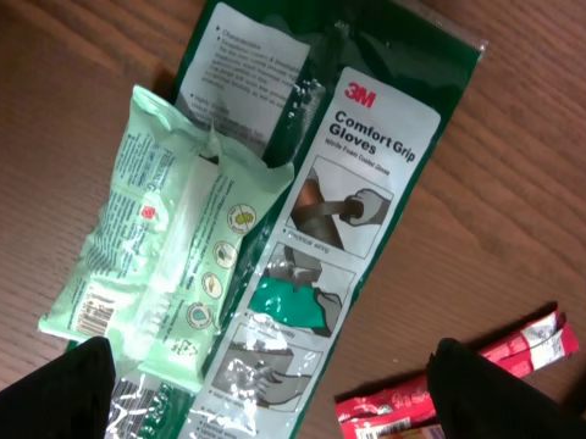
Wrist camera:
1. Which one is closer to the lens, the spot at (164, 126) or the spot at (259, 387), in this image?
the spot at (164, 126)
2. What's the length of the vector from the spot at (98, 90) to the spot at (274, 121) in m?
about 0.090m
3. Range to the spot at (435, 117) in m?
about 0.214m
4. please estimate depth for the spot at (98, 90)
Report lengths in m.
about 0.193m
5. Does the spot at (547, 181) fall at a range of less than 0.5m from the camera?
yes
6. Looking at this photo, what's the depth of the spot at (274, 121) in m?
about 0.196m
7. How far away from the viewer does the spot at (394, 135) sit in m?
about 0.208m
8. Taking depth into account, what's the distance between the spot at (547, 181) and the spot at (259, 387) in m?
about 0.205m
